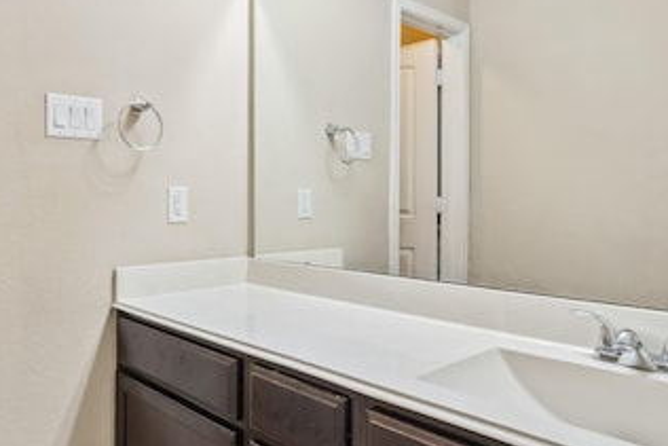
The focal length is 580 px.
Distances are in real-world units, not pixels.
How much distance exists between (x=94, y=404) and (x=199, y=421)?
1.61ft

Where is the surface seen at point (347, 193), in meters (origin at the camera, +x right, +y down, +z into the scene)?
(0.03, -0.10, 1.91)

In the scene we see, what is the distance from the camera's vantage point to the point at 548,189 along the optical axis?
4.92 ft

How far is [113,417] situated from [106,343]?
0.24 metres

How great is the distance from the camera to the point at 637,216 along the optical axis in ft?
4.46

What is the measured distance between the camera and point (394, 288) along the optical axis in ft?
5.61

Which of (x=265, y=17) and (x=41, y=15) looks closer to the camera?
(x=41, y=15)

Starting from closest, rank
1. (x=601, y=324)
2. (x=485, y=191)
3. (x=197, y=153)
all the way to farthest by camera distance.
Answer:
(x=601, y=324)
(x=485, y=191)
(x=197, y=153)

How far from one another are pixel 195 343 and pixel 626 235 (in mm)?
998

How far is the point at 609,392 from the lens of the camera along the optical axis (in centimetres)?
118

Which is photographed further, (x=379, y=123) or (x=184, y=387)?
(x=379, y=123)

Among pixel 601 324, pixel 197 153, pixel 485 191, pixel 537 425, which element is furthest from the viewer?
pixel 197 153

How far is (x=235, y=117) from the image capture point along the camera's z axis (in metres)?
2.01

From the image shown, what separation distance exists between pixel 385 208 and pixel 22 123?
1.08 meters

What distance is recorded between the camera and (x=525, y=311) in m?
1.46

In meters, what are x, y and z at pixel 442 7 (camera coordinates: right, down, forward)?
(0.28, -0.59, 1.64)

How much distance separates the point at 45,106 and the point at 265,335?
34.7 inches

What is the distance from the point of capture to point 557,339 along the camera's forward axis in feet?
4.61

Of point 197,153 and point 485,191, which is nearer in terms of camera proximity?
point 485,191

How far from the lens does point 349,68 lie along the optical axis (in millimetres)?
1903

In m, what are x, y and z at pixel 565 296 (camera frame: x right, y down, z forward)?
(0.50, 0.16, 1.43)

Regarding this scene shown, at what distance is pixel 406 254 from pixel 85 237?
941mm

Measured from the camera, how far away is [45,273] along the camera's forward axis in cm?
152
